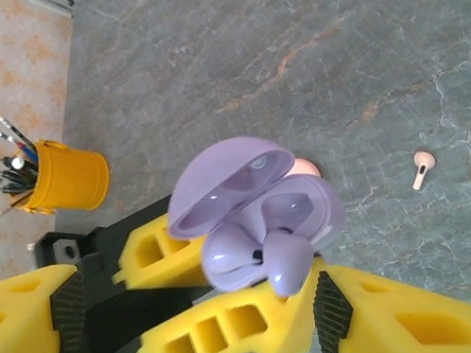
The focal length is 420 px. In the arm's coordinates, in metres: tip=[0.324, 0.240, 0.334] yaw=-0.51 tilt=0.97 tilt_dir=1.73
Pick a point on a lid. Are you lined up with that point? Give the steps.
Lid: at (233, 171)
Going straight down, the gripper lands at: (262, 275)
Gap right in the picture ≈ -0.005 m
Gap up in the picture ≈ 0.028 m
Picture right, in the arm's axes = (cos(yaw), sin(yaw)) = (cos(-0.51), sin(-0.51)) = (0.873, -0.488)
Picture up, in the arm's axes = (-sin(yaw), cos(yaw)) = (0.488, 0.873)
Move = gap right · picture right + gap up · picture up = -0.005 · (0.873, -0.488) + 0.028 · (0.488, 0.873) = (0.009, 0.027) m
New position = tip + move = (0.324, 0.240) + (0.009, 0.027) = (0.333, 0.267) m
Length of the move = √(0.009² + 0.027²) = 0.028 m
Lined up (within 0.02 m)? 0.028 ≥ 0.02, so no
